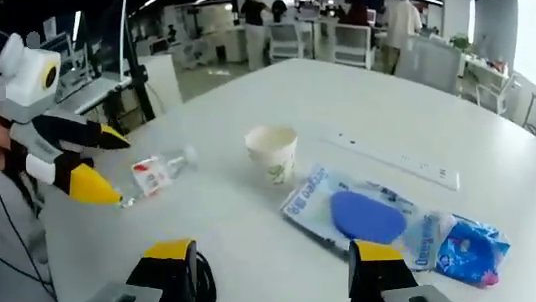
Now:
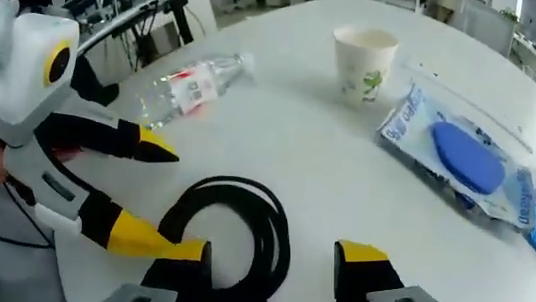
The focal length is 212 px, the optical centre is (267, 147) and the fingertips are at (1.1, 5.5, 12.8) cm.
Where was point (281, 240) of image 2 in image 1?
[210, 279]
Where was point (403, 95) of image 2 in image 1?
[306, 176]
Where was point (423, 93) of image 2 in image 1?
[326, 170]
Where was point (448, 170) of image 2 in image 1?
[341, 233]
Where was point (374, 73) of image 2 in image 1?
[275, 167]
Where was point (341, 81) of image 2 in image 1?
[255, 172]
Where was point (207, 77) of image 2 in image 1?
[161, 170]
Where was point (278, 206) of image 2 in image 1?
[204, 260]
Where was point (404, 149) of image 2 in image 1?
[301, 222]
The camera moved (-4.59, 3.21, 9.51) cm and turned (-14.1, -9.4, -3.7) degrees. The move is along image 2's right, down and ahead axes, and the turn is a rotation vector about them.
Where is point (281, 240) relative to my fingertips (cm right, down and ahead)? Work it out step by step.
Same point in image 1: (210, 279)
Lens distortion: too large to triangulate
Estimated depth ≈ 13.5 cm
Right of the camera ≈ 1.0 cm
Down from the camera ≈ 6.4 cm
Offset = (right, down, depth) - fingertips = (1.0, 6.4, 13.5) - (1.1, 5.5, 12.8) = (-0.1, 0.9, 0.7) cm
If I closed now, would that point be between the fingertips? maybe
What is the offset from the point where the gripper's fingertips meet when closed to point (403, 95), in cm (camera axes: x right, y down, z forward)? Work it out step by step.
Same point in image 1: (306, 176)
Lens distortion: too large to triangulate
Estimated depth ≈ 23.1 cm
Right of the camera ≈ 17.9 cm
Down from the camera ≈ -6.8 cm
Offset = (right, down, depth) - fingertips = (17.9, -6.8, 23.1) - (1.1, 5.5, 12.8) = (16.8, -12.3, 10.3) cm
If I closed now, would that point be between the fingertips? no
